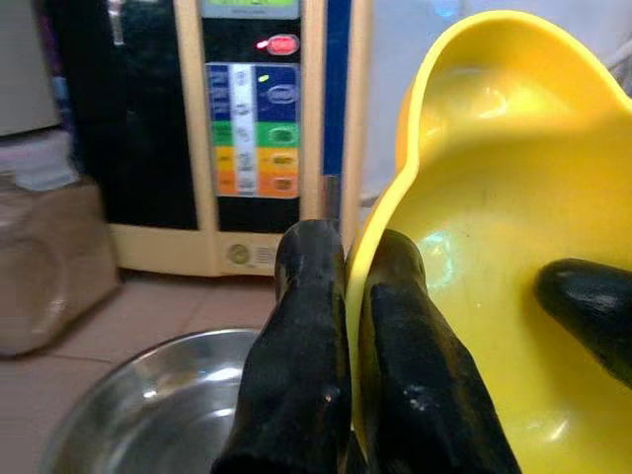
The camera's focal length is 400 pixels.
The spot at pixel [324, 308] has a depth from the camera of 6.5 cm.
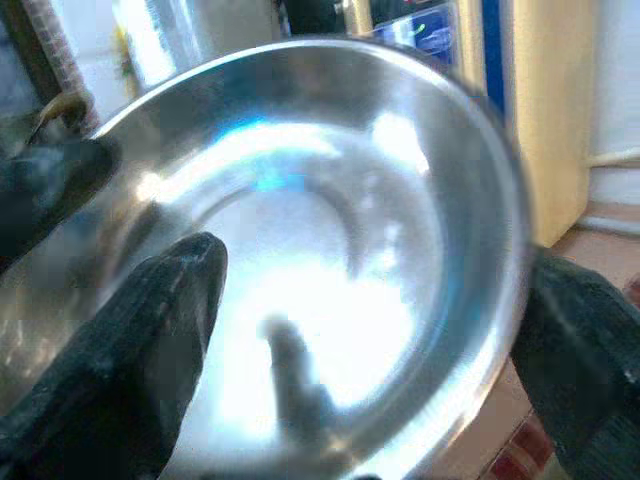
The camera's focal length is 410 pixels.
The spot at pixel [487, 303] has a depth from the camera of 8.2 cm.
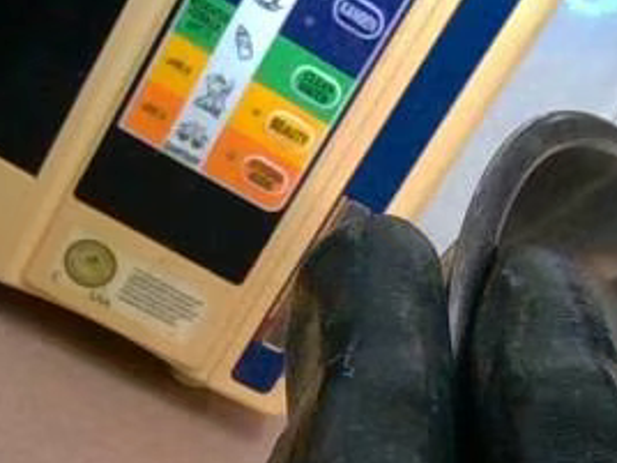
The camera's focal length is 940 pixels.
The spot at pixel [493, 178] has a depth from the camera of 13.2 cm.
